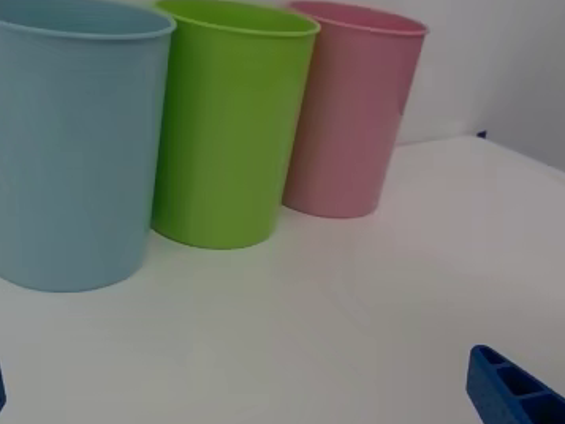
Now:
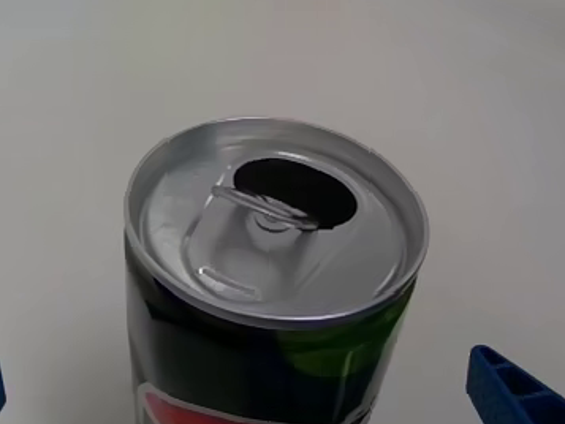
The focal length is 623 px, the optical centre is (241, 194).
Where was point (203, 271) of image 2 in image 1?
out of view
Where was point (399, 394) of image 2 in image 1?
out of view
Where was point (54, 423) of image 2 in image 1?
out of view
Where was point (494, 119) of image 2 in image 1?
out of view
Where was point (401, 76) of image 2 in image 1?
out of view
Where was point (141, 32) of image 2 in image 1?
[174, 410]
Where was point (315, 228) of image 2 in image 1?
out of view
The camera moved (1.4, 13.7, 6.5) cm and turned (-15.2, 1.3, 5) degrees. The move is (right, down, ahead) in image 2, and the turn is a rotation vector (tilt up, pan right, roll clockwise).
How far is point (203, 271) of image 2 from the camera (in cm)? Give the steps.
In image 1: out of view, so can't triangulate
Depth by eye ≈ 9.9 cm
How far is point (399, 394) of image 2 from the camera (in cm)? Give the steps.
In image 1: out of view, so can't triangulate
Depth by eye ≈ 20.1 cm
